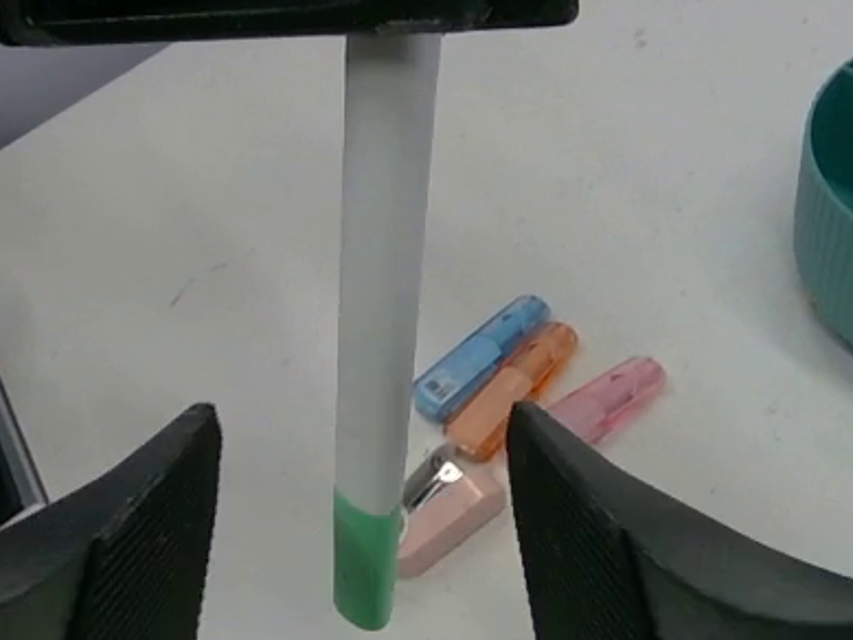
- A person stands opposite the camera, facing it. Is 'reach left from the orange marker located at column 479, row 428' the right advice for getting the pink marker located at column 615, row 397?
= yes
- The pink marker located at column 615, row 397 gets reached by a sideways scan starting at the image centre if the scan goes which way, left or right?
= right
